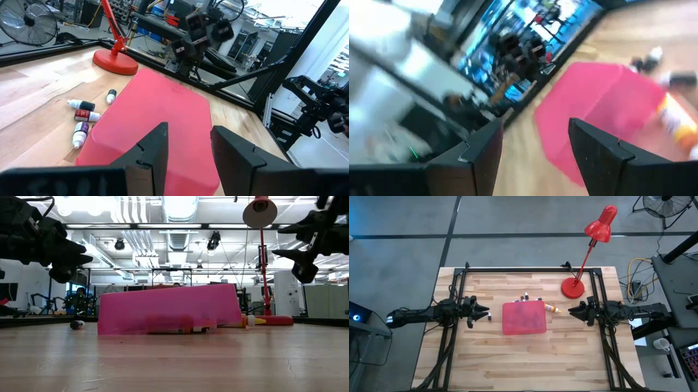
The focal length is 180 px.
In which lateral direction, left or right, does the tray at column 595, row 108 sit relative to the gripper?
right
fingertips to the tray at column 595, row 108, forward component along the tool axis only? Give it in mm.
~125 mm
